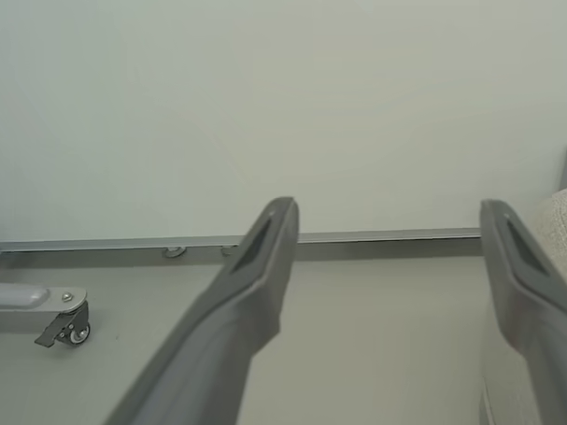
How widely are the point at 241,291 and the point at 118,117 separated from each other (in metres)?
0.648

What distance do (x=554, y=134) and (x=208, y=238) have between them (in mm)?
559

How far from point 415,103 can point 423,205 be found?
0.566ft

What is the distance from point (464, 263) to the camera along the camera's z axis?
72.9 cm

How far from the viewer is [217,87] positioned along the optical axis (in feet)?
2.043

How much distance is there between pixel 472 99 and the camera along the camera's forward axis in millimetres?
565

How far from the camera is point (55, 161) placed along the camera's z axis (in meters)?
0.742

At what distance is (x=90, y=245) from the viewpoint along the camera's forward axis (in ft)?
2.763

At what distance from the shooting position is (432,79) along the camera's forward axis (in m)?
0.560

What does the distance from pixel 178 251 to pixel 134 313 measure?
0.141 metres

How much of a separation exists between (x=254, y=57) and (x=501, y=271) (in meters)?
0.554

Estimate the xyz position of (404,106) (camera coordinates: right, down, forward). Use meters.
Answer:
(0.163, -0.143, 0.589)

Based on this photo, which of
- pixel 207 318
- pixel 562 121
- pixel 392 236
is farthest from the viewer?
pixel 392 236

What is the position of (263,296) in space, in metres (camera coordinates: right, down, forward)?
(-0.003, 0.016, 0.089)

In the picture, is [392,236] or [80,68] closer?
[80,68]

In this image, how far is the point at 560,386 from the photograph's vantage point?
62 millimetres

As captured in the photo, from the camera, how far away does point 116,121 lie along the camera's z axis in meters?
0.683

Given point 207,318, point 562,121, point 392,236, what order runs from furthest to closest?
point 392,236
point 562,121
point 207,318

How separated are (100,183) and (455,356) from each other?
1.907 ft

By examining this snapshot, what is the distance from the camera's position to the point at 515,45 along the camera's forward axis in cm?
51.3

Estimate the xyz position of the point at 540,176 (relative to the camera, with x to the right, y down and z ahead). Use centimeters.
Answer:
(37.5, -5.1, 61.2)

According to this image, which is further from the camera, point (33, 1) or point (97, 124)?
point (97, 124)
